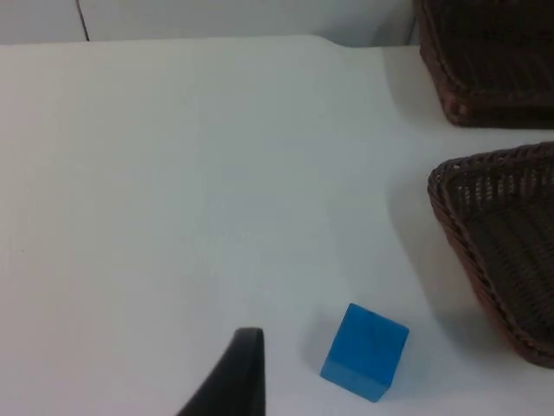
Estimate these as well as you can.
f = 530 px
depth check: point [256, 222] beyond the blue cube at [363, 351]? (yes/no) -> Yes.
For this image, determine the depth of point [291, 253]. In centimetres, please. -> 48.6 centimetres.
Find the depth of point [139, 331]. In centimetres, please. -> 43.7 centimetres.
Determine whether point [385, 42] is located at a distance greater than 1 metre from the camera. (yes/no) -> No.
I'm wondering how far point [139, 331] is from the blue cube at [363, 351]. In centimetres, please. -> 18.2 centimetres.
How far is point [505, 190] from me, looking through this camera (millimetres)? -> 505 millimetres.
